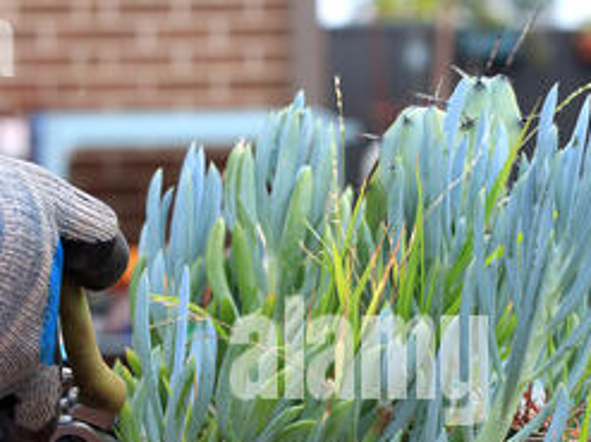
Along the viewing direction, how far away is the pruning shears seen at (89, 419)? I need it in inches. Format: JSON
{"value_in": 39.5}
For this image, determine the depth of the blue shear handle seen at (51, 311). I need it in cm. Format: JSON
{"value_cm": 90.9}
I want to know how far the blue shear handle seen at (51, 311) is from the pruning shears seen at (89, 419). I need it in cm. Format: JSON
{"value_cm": 10.6}
